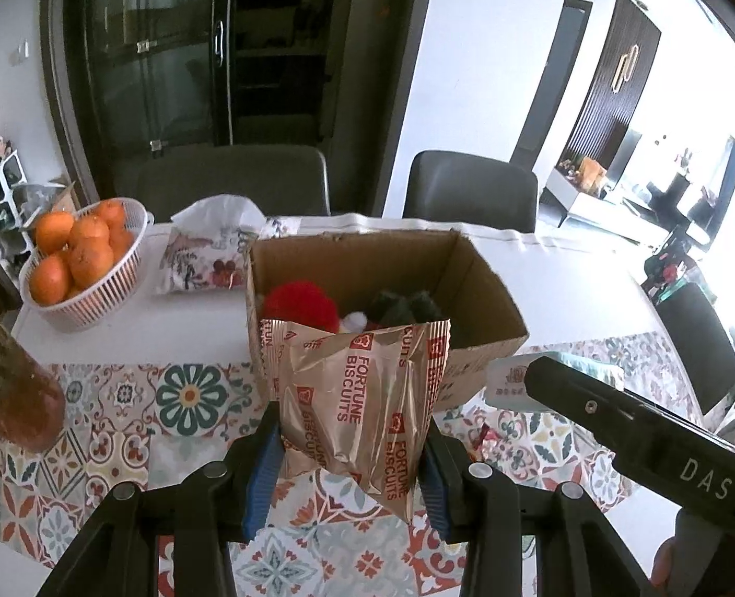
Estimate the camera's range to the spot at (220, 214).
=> 39.6 cm
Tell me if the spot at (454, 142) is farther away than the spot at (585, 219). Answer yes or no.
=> no
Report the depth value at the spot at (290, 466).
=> 10.1 cm
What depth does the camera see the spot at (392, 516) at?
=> 27.6 cm
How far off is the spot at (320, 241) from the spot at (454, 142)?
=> 131.2 cm
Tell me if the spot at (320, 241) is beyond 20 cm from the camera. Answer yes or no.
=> yes
